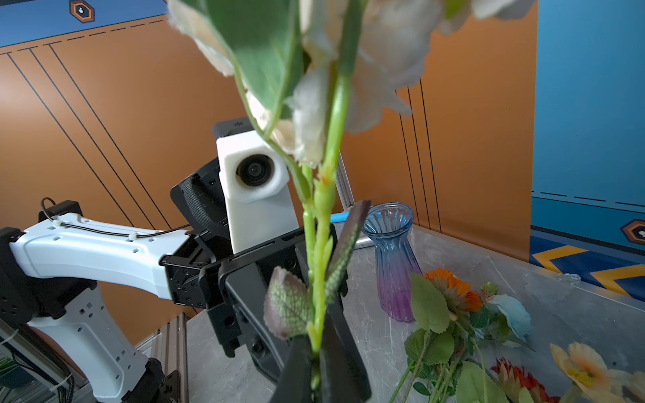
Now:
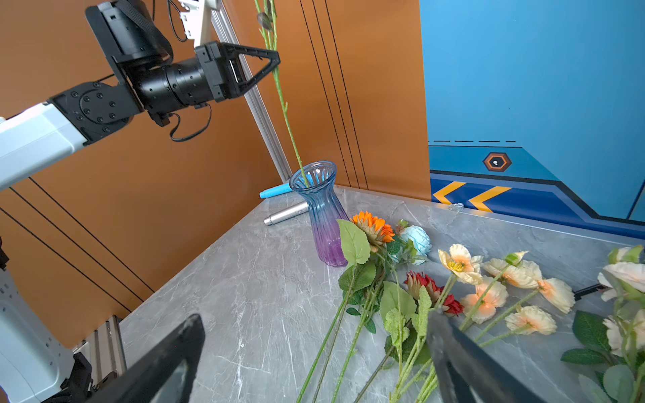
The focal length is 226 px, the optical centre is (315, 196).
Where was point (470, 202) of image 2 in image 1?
[591, 275]
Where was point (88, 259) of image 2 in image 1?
hidden
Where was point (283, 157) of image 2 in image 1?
[347, 183]
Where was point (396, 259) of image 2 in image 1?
[481, 334]
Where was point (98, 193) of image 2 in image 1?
hidden
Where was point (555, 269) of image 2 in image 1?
out of view
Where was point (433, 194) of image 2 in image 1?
[533, 255]
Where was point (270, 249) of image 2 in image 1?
hidden
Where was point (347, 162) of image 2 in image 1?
[418, 199]
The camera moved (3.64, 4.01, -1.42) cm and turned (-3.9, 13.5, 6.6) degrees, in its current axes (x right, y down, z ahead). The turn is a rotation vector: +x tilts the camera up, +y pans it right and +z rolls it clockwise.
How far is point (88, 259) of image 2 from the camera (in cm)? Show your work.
In image 1: hidden, so can't triangulate
Depth by eye ≈ 61.8 cm
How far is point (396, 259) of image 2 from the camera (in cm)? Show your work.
In image 1: (481, 334)
Lens distortion: small, but non-square pixels can throw off triangulation
Depth by eye ≈ 46.6 cm
